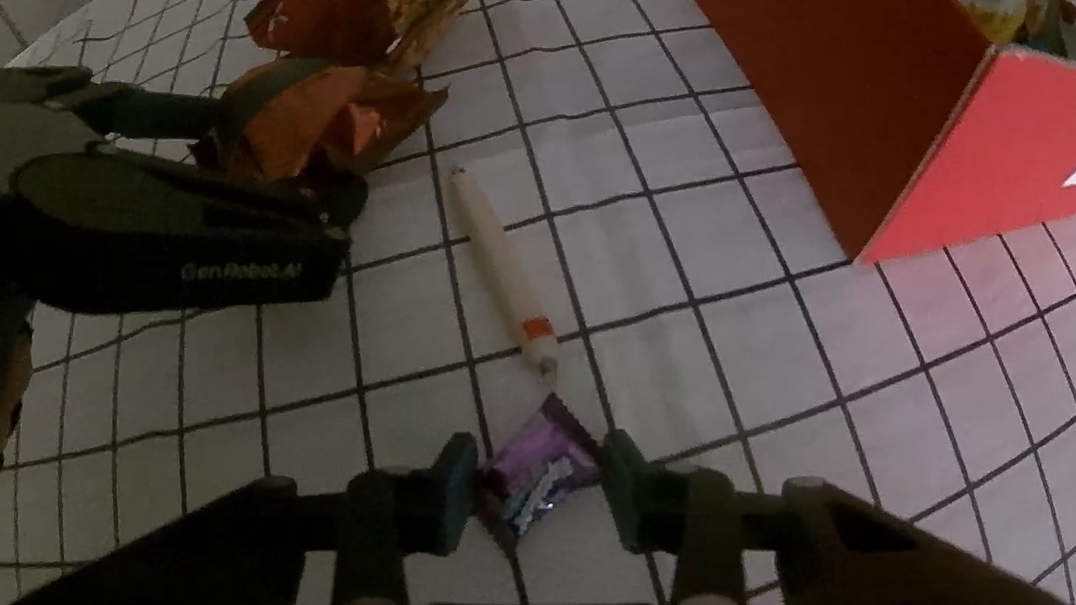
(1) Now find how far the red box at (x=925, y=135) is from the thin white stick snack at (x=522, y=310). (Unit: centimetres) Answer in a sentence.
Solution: A string stretched from the thin white stick snack at (x=522, y=310) to the red box at (x=925, y=135) would measure 13.9 cm.
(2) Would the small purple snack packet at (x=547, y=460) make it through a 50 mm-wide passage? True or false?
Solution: true
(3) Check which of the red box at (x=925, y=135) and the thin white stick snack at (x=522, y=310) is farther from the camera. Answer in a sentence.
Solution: Of the red box at (x=925, y=135) and the thin white stick snack at (x=522, y=310), the one farther from the camera is the thin white stick snack.
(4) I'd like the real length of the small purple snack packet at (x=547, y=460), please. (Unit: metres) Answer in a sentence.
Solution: The estimated length of the small purple snack packet at (x=547, y=460) is 0.041 m.
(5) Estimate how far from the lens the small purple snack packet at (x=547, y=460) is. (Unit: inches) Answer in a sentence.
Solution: The small purple snack packet at (x=547, y=460) lies at roughly 6.4 in from the camera.
